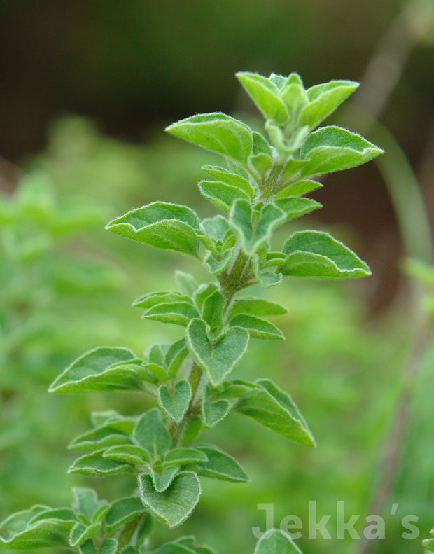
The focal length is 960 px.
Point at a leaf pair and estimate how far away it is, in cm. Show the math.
Pixel: (294, 98)
Opposite edges: (246, 91), (341, 102)
Apparent span = √((341 - 246)² + (102 - 91)²) = 96 px
Physical span ≈ 1.7 cm
Depth = focal length · physical span / apparent span = 960 · 1.7 / 96 = 17.0 cm
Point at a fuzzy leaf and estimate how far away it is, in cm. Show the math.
Pixel: (160, 227)
Opposite edges: (108, 223), (195, 232)
Apparent span = √((195 - 108)² + (232 - 223)²) = 87 px
Physical span ≈ 1.6 cm
Depth = focal length · physical span / apparent span = 960 · 1.6 / 87 = 17.7 cm
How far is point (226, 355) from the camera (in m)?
0.165
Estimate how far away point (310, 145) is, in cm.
17.5
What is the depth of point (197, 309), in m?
0.178
